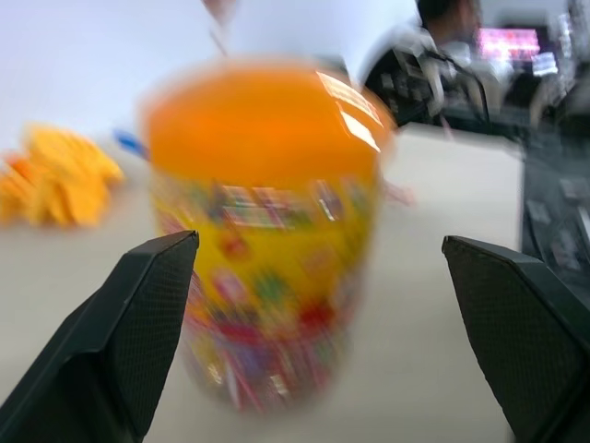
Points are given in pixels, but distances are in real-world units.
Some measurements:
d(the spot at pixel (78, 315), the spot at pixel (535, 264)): 8.7 centimeters.
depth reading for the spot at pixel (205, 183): 14.8 centimeters.
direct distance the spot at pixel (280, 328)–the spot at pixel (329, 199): 7.5 centimeters.
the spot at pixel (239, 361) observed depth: 20.5 centimeters.
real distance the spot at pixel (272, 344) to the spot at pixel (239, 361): 2.7 centimeters.
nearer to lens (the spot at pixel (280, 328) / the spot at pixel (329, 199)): The spot at pixel (329, 199).
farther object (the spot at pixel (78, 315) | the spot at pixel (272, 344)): The spot at pixel (272, 344).
